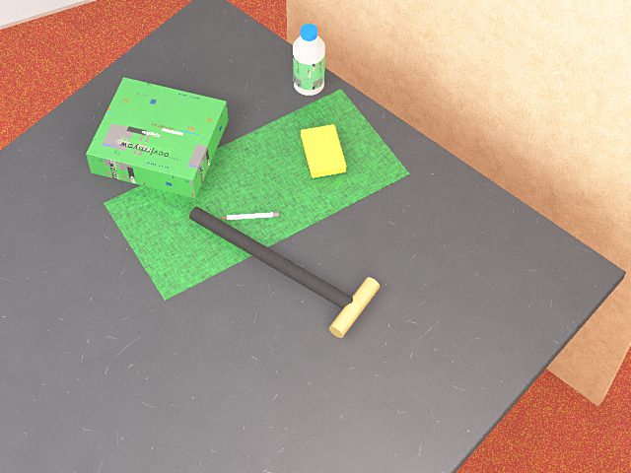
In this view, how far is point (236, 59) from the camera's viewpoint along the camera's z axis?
2.24 m

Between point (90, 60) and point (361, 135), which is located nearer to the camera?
point (361, 135)

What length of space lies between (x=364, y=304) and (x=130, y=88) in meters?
0.58

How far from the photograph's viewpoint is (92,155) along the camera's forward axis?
6.705ft

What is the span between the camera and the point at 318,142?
2100 mm

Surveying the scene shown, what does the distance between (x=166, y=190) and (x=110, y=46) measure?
150.0 cm

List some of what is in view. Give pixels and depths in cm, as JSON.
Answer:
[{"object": "sponge", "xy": [323, 152], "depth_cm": 208.9}, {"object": "box", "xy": [158, 137], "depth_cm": 206.4}]

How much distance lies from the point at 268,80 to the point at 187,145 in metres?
0.24

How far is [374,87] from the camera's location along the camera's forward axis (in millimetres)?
2608

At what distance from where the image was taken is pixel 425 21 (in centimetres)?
232.3

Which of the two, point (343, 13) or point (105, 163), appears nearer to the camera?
point (105, 163)

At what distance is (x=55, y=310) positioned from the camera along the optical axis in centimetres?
194.7

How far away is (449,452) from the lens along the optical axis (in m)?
1.82

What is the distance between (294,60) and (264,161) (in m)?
0.19

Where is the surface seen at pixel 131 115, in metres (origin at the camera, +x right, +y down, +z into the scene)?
(-0.322, -0.211, 2.089)

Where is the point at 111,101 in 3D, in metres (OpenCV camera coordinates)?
(-0.359, -0.239, 2.108)

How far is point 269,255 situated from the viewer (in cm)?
197.4
